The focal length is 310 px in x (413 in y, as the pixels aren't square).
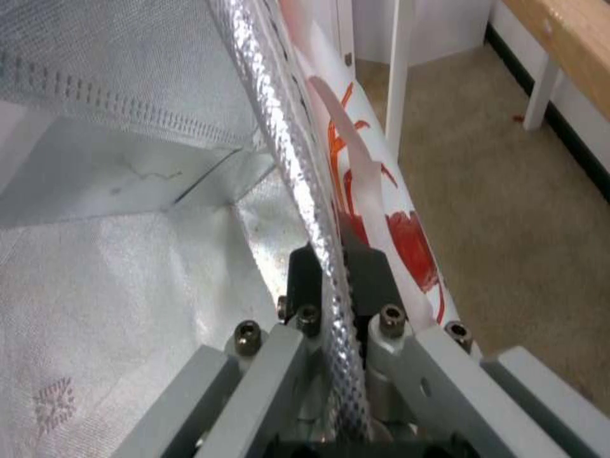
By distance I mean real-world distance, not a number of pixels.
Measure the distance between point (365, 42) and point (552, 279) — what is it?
1.026 meters

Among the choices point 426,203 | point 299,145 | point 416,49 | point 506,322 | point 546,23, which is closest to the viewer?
point 299,145

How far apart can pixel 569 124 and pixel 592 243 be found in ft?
1.092

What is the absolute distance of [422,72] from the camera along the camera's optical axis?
135.4 cm

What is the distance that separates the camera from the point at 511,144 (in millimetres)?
1072

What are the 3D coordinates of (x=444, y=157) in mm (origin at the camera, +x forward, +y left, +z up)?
(1109, -504, 200)

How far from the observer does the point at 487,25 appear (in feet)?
4.415

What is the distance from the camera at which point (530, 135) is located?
1070mm

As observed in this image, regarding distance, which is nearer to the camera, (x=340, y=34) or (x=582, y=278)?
(x=582, y=278)

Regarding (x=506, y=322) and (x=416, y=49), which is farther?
(x=416, y=49)

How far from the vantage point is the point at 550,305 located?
2.642 ft

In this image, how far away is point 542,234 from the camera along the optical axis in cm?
89.8

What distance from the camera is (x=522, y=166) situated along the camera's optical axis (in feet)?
3.343

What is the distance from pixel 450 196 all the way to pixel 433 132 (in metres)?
0.246

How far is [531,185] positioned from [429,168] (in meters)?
0.314

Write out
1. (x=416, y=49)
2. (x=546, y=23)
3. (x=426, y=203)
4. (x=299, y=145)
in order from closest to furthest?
1. (x=299, y=145)
2. (x=546, y=23)
3. (x=426, y=203)
4. (x=416, y=49)

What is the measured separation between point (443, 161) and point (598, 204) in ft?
1.444

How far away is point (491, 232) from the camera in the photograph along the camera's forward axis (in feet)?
3.075

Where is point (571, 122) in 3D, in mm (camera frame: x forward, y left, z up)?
(1000, -876, 269)

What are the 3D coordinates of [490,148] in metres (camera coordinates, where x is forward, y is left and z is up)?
(1.080, -0.657, 0.220)

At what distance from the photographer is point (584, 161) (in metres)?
0.964

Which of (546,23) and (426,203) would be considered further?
(426,203)

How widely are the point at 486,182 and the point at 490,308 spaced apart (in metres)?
0.351
